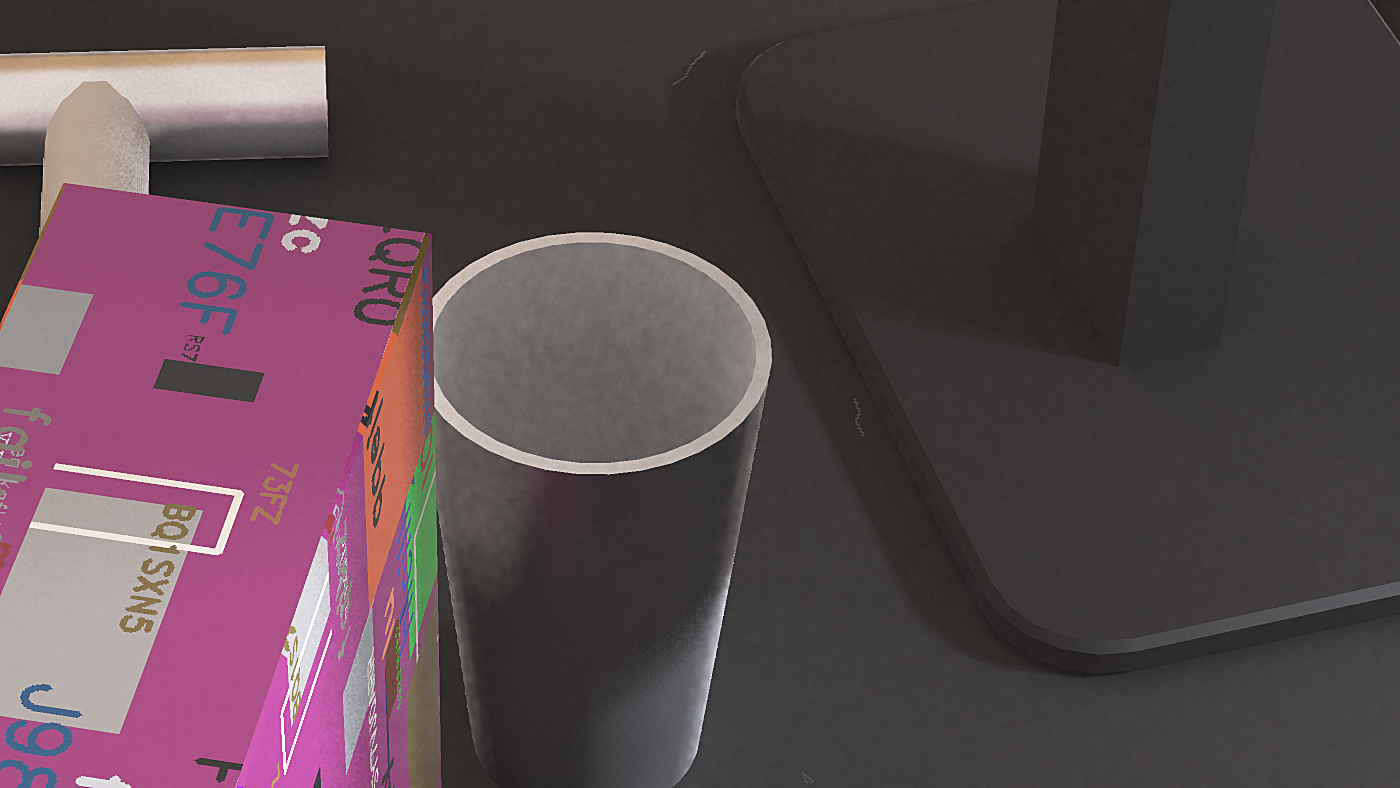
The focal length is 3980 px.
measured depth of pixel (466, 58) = 100 centimetres
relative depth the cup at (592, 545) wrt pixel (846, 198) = -20 centimetres
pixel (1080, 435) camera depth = 90 centimetres
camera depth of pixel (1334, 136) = 98 centimetres
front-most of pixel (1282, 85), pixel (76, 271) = Pixel (76, 271)
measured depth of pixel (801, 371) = 92 centimetres
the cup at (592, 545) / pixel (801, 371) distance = 18 centimetres
